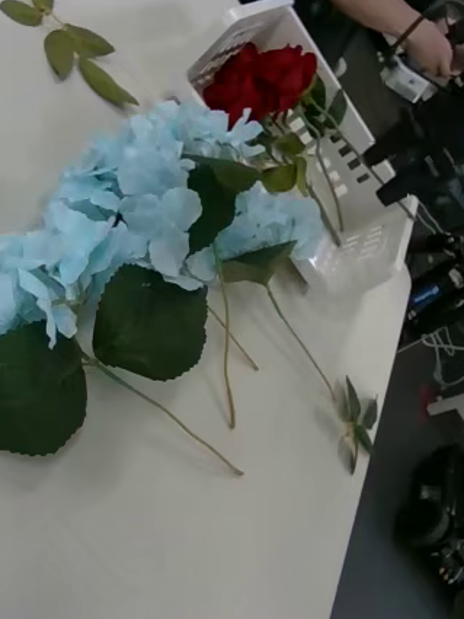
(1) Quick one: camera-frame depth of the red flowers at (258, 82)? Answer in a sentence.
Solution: The depth is 0.712 meters.
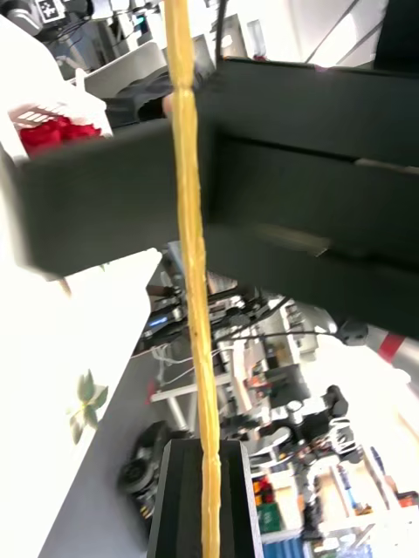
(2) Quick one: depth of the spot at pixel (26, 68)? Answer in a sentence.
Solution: The depth is 0.679 meters.
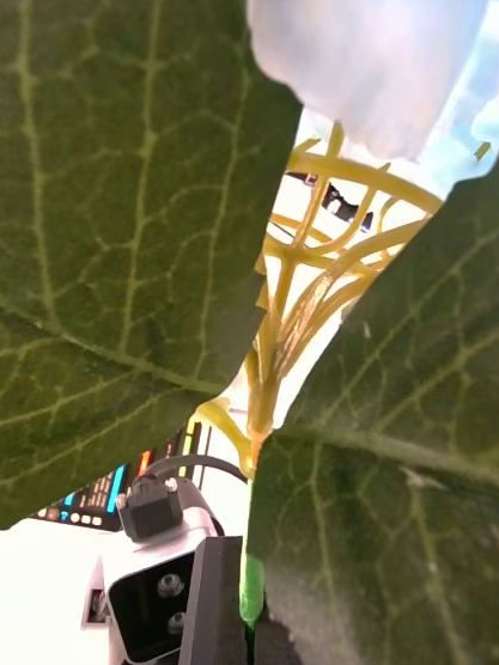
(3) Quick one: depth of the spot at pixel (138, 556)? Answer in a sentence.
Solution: The depth is 0.167 meters.
